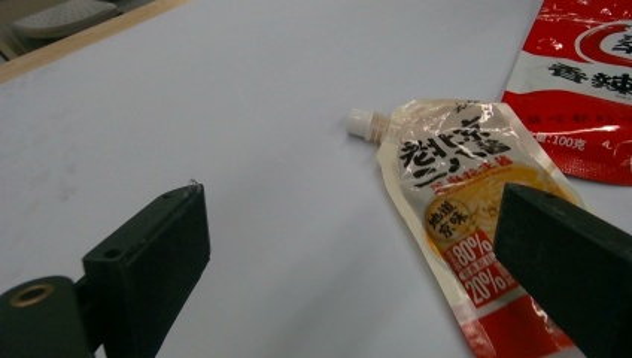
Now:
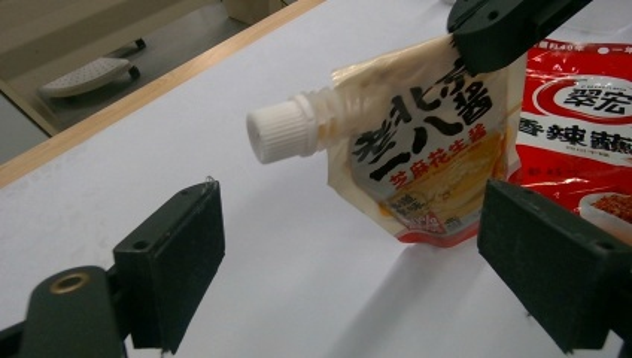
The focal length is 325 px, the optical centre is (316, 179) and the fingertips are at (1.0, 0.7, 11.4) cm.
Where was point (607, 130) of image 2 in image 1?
out of view
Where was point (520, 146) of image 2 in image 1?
[563, 92]
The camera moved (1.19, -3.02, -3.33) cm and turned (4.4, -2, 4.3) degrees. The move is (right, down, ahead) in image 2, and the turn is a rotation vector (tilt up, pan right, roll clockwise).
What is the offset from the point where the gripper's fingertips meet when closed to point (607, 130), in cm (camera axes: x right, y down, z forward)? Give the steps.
In image 1: out of view, so can't triangulate
Depth by eye: about 25.3 cm
Right of the camera: about 22.9 cm
Down from the camera: about -3.8 cm
Offset = (right, down, depth) - fingertips = (22.9, -3.8, 25.3) - (1.0, 0.7, 11.4) = (21.9, -4.5, 13.9) cm
Between the fingers? no
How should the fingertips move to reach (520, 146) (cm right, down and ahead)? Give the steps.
In image 1: (563, 92)
Lens distortion: small
Without the rotation = (563, 92) rotated by (-4.4, 2, -4.3) degrees = (570, 98)
Disparity in x = 570 - 520 = 50 px
Pixels from centre = 570 - 316 = 254 px
Depth = (focal length * move right - pixels from centre * move ahead) / disparity = (325 * 1.19 - 254 * (-3.33)) / 50 = (386.75 - (-845.82)) / 50 = 1232.57 / 50 = 24.7 cm
Right of the camera: about 15.7 cm
Down from the camera: about -2.5 cm
Offset = (right, down, depth) - fingertips = (15.7, -2.5, 24.7) - (1.0, 0.7, 11.4) = (14.7, -3.2, 13.3) cm
Between the fingers? no
